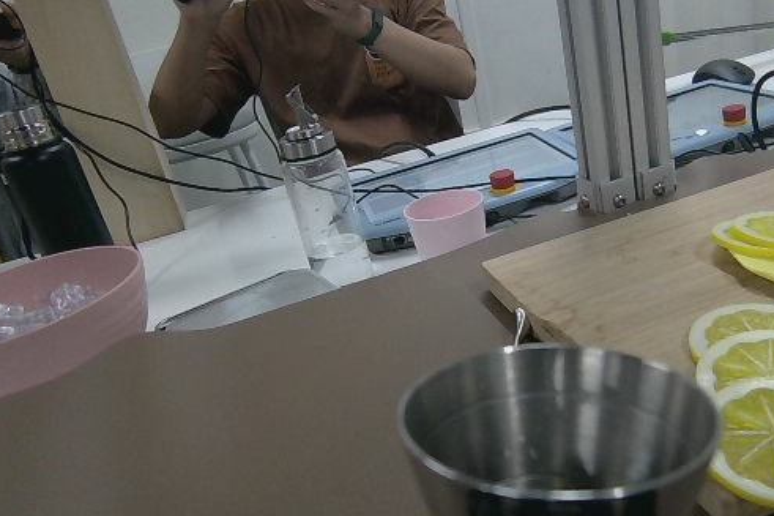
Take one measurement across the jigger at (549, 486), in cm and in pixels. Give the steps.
Real span ≈ 6.1 cm
Opposite edges: (420, 486), (699, 486)
Span in the image = 699 - 420 = 279 px
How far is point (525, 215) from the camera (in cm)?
81.9
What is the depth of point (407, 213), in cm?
68.2
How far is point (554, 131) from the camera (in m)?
1.032
